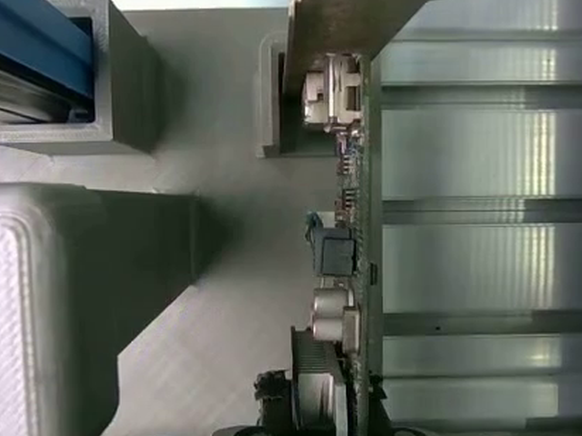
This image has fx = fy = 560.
The point at (387, 126) sits 19 cm from the camera.
In this image, the point at (19, 123) is behind the gpu located at (345, 244) by roughly 2 cm.
In the depth comparison of the point at (195, 179) and the point at (55, 408), the closer one is the point at (55, 408).
The depth of the point at (185, 157) is 19 cm.
Relative to the camera, the point at (564, 195) sits at a depth of 19 cm.
The range from the camera to the point at (192, 316) is 19 cm.
